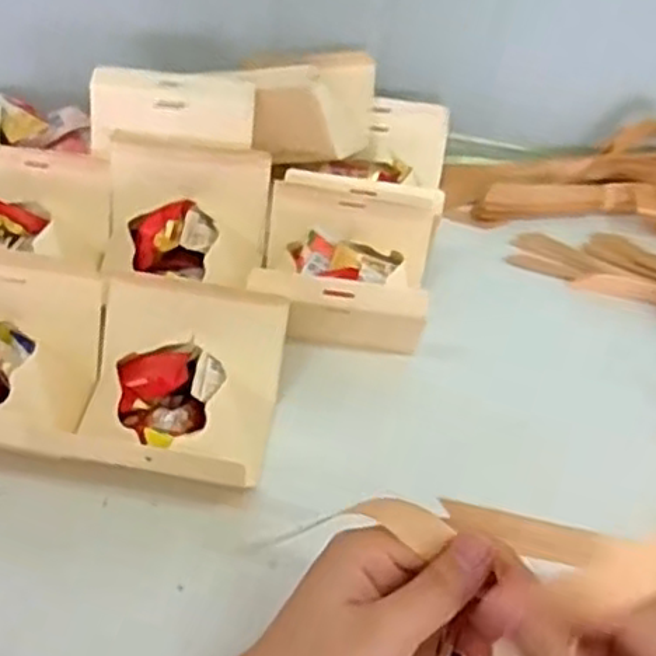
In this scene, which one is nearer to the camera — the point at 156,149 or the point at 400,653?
the point at 400,653

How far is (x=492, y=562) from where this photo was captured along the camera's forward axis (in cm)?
36.9

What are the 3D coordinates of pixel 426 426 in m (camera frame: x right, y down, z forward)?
(0.070, 0.071, 0.613)

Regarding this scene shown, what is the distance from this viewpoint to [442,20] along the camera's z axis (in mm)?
802

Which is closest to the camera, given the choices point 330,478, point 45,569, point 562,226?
point 45,569

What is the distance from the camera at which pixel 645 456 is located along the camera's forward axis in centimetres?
59.1

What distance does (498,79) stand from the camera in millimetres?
838

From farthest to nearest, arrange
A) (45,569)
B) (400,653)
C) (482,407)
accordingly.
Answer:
(482,407), (45,569), (400,653)

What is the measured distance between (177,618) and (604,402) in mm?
343

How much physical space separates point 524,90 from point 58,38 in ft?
1.46

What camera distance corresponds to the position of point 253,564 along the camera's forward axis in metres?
0.49

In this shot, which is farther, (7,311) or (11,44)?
(11,44)

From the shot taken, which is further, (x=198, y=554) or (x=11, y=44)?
(x=11, y=44)

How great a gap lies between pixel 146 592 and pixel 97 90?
1.284ft

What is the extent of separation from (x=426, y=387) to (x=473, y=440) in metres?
0.06

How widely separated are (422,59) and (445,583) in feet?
1.89

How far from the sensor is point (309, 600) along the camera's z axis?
1.222 ft

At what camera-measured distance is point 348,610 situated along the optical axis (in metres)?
0.36

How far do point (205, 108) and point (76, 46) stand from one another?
0.24 meters

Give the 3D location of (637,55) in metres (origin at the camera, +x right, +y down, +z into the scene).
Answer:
(0.283, -0.248, 0.834)

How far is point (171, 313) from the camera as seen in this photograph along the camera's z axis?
1.963ft

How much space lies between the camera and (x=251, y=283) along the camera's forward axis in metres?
0.59

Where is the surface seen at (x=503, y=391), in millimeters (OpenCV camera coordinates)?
(129, 48, 639)
